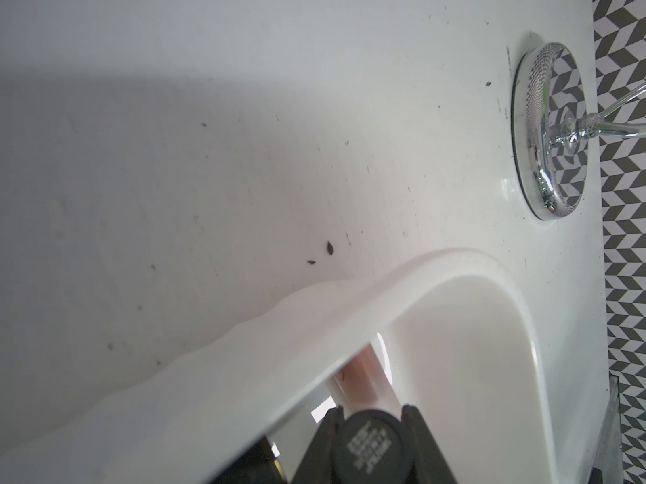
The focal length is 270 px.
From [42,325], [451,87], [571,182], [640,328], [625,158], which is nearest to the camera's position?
[42,325]

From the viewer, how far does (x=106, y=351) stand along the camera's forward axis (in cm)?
8.3

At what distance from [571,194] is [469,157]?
152 mm

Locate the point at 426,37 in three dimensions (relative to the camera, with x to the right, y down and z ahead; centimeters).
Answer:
(6.3, -11.4, 16.2)

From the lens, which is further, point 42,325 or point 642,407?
point 642,407

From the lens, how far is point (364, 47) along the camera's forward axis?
0.449 feet

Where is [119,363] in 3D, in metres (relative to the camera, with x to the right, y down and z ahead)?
(-0.057, 0.033, 0.084)

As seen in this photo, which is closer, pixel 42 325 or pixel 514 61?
pixel 42 325

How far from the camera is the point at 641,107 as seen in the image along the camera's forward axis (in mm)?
370

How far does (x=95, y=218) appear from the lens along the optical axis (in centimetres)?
8.4

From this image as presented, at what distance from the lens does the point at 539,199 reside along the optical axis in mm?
225

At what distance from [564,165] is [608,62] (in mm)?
346

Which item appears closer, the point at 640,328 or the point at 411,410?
the point at 411,410

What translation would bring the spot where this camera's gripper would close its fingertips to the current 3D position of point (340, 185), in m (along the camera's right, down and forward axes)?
(-0.004, -0.081, 0.036)

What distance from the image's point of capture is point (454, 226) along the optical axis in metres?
0.173

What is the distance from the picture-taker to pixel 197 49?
0.325 feet

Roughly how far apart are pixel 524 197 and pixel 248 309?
0.256 metres

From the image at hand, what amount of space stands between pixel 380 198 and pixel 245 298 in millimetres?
80

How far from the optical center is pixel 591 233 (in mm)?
357

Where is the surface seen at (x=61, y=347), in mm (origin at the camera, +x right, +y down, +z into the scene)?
(-66, 26, 79)

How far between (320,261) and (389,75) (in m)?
0.101

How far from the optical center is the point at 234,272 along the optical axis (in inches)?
3.99

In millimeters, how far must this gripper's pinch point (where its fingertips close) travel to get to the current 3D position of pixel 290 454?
39

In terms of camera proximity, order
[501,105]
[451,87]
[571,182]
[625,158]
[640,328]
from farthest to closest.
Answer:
[640,328] > [625,158] > [571,182] > [501,105] > [451,87]

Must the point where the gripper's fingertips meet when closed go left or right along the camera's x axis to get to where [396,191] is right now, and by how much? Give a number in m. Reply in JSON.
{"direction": "right", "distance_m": 0.028}

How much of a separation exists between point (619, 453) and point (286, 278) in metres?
0.876

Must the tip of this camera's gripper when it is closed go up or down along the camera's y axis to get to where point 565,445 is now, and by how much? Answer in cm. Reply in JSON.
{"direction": "down", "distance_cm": 18.6}
